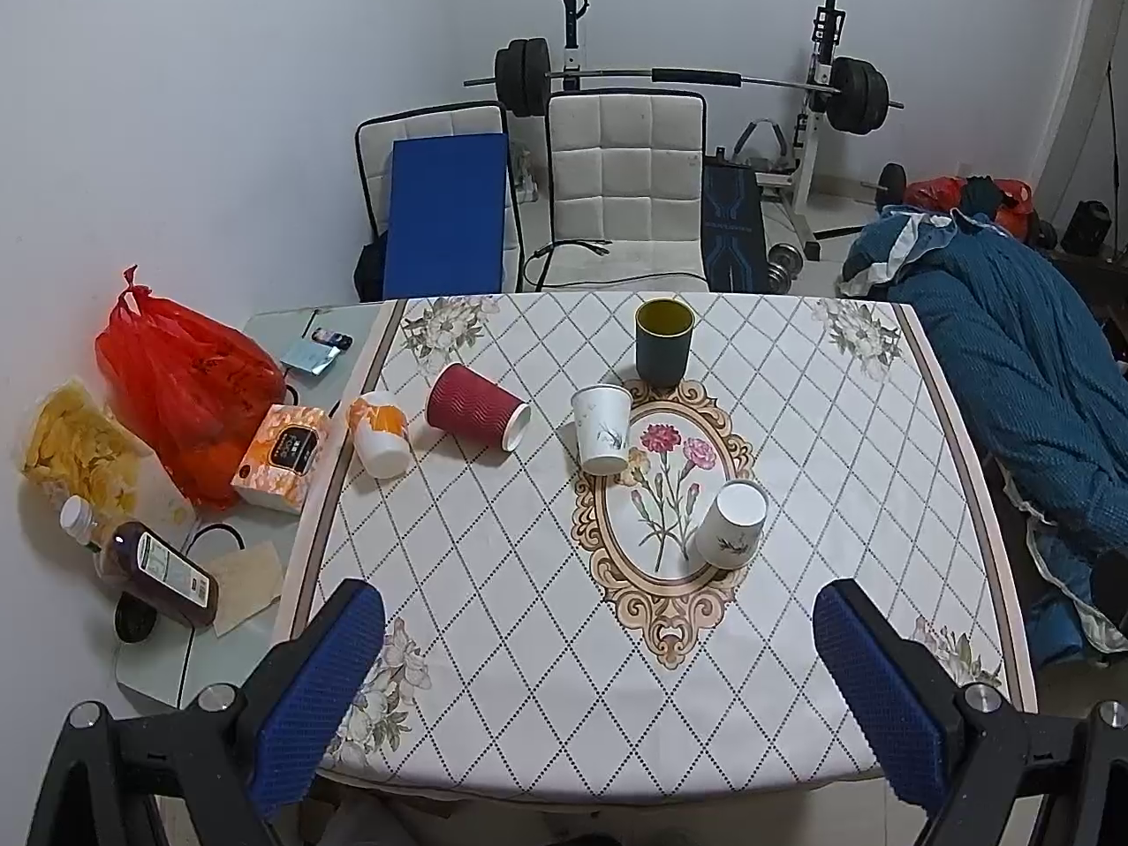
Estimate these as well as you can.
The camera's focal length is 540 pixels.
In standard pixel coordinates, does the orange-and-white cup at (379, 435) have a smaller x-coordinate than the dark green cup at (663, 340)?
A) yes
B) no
A
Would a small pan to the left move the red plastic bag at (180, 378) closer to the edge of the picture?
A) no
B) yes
A
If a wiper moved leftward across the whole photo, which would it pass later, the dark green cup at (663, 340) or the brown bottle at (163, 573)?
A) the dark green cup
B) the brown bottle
B
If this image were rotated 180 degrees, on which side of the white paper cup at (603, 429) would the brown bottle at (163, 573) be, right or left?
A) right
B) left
A
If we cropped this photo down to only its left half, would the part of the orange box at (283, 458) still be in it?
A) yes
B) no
A
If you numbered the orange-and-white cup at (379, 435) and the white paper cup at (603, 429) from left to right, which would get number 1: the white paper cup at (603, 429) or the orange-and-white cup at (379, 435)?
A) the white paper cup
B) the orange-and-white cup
B
